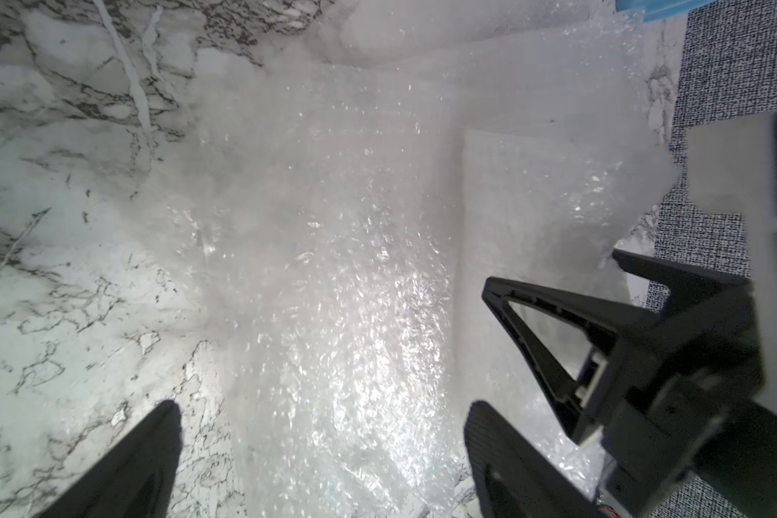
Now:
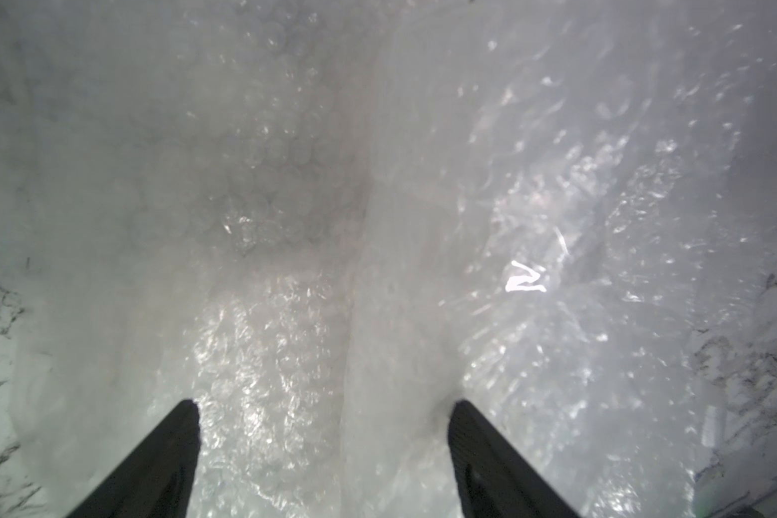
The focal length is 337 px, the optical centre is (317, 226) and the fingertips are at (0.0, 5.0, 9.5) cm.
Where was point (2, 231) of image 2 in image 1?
[113, 230]
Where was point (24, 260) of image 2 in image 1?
[127, 256]
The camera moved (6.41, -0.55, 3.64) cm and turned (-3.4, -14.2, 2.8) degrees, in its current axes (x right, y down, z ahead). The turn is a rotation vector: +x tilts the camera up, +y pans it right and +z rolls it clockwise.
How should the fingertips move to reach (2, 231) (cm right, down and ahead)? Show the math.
Match in image 1: (113, 230)
Lens distortion: small
Corrected for the turn = (113, 230) rotated by (3.4, 14.2, -2.8) degrees = (214, 218)
Disparity in x = 214 - 2 = 212 px
Pixels from centre = 214 - 317 = -103 px
Depth = (focal length * move right - pixels from centre * move ahead) / disparity = (337 * 6.41 - (-103) * 3.64) / 212 = (2160.17 - (-374.92)) / 212 = 2535.09 / 212 = 12.0 cm
Right of the camera = (x - centre x) * depth / focal length = (2 - 317) * 12.0 / 337 = -11.2 cm
Down from the camera = (y - centre y) * depth / focal length = (231 - 226) * 12.0 / 337 = 0.2 cm
Offset = (right, down, depth) - fingertips = (-11.2, 0.2, 12.0) - (0.0, 5.0, 9.5) = (-11.2, -4.8, 2.5) cm
Would closing now pinch that exact spot? no
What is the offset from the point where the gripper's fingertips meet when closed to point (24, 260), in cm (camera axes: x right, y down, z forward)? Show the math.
Match in image 1: (127, 256)
Lens distortion: small
Corrected for the turn = (127, 256) rotated by (3.4, 14.2, -2.8) degrees = (227, 240)
Disparity in x = 227 - 24 = 203 px
Pixels from centre = 227 - 317 = -90 px
Depth = (focal length * move right - pixels from centre * move ahead) / disparity = (337 * 6.41 - (-90) * 3.64) / 203 = (2160.17 - (-327.6)) / 203 = 2487.77 / 203 = 12.3 cm
Right of the camera = (x - centre x) * depth / focal length = (24 - 317) * 12.3 / 337 = -10.7 cm
Down from the camera = (y - centre y) * depth / focal length = (260 - 226) * 12.3 / 337 = 1.2 cm
Offset = (right, down, depth) - fingertips = (-10.7, 1.2, 12.3) - (0.0, 5.0, 9.5) = (-10.7, -3.8, 2.8) cm
Would closing now pinch that exact spot? no
